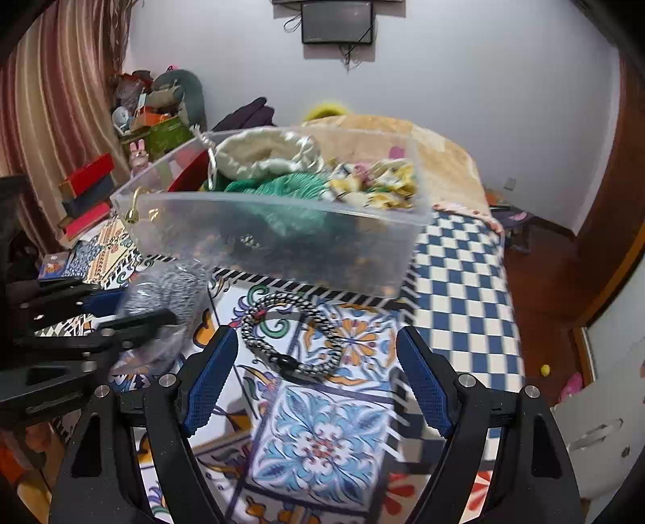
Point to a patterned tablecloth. (322, 443)
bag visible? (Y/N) Y.
